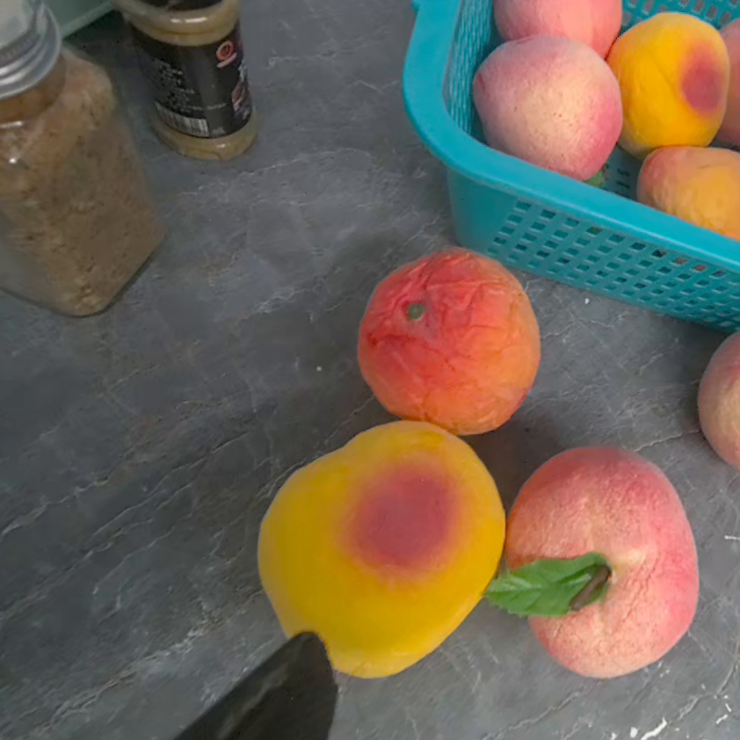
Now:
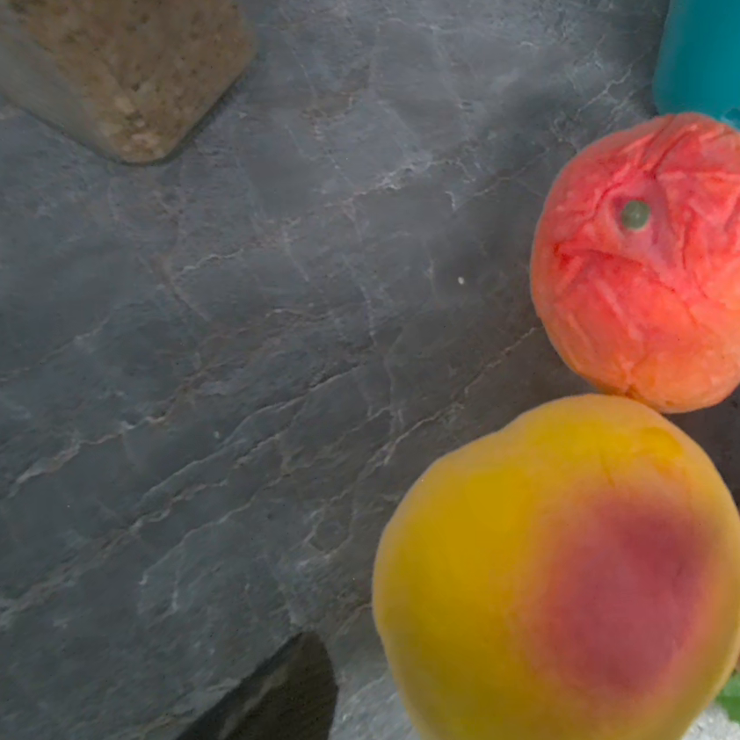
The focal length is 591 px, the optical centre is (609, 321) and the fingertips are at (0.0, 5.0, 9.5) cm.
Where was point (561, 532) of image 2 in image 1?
[365, 491]
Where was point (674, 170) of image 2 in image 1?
[435, 282]
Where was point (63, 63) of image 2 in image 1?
[47, 262]
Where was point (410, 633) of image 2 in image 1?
[278, 568]
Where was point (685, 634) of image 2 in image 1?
[443, 536]
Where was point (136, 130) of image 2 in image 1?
[85, 295]
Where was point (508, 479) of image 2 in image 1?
[333, 469]
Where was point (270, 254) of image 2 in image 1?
[178, 365]
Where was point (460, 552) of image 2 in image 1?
[305, 513]
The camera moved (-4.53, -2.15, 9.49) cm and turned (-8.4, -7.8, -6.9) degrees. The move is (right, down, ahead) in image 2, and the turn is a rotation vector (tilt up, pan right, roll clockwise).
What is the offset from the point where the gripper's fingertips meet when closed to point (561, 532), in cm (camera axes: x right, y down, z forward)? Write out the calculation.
Same point in image 1: (365, 491)
Lens distortion: small
Without the rotation = (365, 491) rotated by (8.4, 7.8, 6.9) degrees = (448, 372)
Parallax in y = 372 − 532 = -160 px
Pixels from centre = 372 − 321 = 51 px
Depth = (focal length × move down − pixels from centre × move ahead) / parallax = (591 × (-2.15) − 51 × 9.49) / (-160) = (-1270.65 − 483.99) / (-160) = -1754.64 / (-160) = 11.0 cm
Right of the camera ≈ -0.9 cm
Down from the camera ≈ 3.6 cm
Offset = (right, down, depth) − fingertips = (-0.9, 3.6, 11.0) − (0.0, 5.0, 9.5) = (-0.9, -1.4, 1.5) cm
Would the fingertips close on that exact spot? no
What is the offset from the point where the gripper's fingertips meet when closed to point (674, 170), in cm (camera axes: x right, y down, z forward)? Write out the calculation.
Same point in image 1: (435, 282)
Lens distortion: small
Without the rotation = (435, 282) rotated by (8.4, 7.8, 6.9) degrees = (528, 180)
Parallax in x = 528 − 674 = -146 px
Pixels from centre = 528 − 609 = -81 px
Depth = (focal length × move right − pixels from centre × move ahead) / parallax = (591 × (-4.53) − (-81) × 9.49) / (-146) = (-2677.23 − (-768.69)) / (-146) = -1908.54 / (-146) = 13.1 cm
Right of the camera ≈ 1.4 cm
Down from the camera ≈ -3.2 cm
Offset = (right, down, depth) − fingertips = (1.4, -3.2, 13.1) − (0.0, 5.0, 9.5) = (1.4, -8.2, 3.6) cm
Would the fingertips close on that exact spot? no
